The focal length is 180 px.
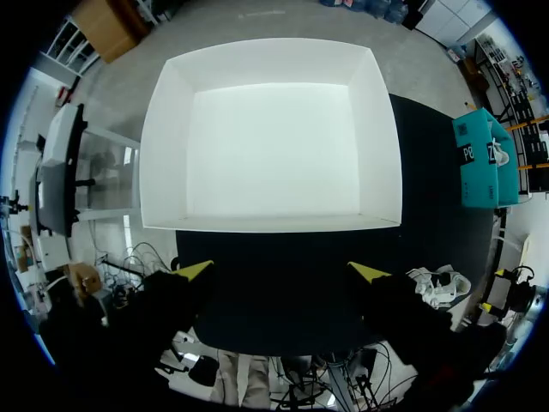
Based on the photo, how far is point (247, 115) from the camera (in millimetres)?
346

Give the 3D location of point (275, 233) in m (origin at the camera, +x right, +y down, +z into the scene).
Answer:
(-0.004, 0.062, 0.355)

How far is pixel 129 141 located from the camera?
1.001 m

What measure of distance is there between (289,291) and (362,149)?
0.332 meters

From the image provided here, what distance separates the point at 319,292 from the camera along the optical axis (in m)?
0.356

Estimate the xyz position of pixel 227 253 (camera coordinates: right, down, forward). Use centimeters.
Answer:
(-10.5, 10.7, 35.8)

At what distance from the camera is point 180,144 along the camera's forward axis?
12.62 inches

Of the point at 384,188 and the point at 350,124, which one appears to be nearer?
the point at 384,188

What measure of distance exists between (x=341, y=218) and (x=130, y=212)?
1.395m

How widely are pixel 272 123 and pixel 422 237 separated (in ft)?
1.504

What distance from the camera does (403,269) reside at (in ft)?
1.154

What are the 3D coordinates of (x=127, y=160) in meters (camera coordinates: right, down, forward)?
(-1.257, -0.354, 1.086)

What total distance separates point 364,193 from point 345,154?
3.45 inches

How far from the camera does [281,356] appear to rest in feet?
1.197

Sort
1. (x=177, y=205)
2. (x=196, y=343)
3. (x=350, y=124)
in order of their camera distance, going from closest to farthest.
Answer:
(x=177, y=205) < (x=350, y=124) < (x=196, y=343)

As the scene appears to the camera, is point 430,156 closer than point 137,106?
Yes

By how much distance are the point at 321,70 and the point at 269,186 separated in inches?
10.84

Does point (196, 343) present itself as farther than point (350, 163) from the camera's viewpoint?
Yes

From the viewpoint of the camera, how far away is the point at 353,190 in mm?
348

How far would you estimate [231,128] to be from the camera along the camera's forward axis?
34.7 cm

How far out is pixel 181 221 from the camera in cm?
29.8

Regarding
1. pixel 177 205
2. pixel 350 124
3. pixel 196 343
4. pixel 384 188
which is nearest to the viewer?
pixel 384 188

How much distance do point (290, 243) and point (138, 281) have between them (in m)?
1.492
